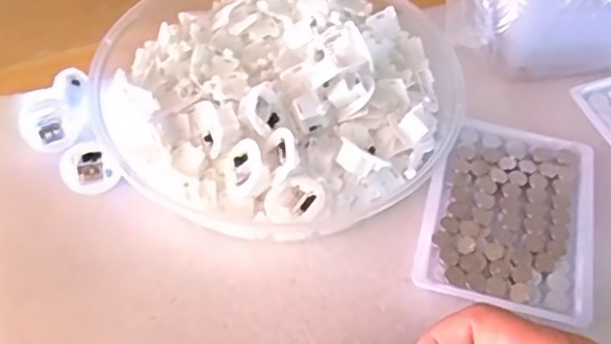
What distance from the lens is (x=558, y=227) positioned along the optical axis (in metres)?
0.38

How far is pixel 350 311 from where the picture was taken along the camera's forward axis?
0.36m

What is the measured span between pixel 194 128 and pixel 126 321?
0.402 ft

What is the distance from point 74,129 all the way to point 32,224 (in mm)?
70

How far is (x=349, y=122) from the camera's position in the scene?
0.40 metres

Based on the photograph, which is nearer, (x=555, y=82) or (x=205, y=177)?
(x=205, y=177)

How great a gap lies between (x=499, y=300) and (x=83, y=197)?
24.4 cm

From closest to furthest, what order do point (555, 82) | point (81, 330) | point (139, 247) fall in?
1. point (81, 330)
2. point (139, 247)
3. point (555, 82)

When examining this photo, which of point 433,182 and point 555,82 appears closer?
point 433,182

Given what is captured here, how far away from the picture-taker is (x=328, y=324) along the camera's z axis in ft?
1.16

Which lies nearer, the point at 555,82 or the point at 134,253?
the point at 134,253

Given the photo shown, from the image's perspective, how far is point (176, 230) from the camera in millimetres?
386

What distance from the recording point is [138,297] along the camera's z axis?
359mm

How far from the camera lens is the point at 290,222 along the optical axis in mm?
359

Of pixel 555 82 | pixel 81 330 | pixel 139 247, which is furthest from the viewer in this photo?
pixel 555 82

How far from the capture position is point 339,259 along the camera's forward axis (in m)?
0.38

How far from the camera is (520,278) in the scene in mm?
357

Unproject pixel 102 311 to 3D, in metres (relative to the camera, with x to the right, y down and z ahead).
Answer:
(-0.105, 0.072, 0.351)

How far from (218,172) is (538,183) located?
193 millimetres

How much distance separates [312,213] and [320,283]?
0.133ft

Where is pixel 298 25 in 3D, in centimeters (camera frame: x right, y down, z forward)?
(-0.5, -10.0, 44.9)

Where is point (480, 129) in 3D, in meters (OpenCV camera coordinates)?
(0.116, -0.028, 0.428)

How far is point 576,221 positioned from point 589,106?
8.3cm
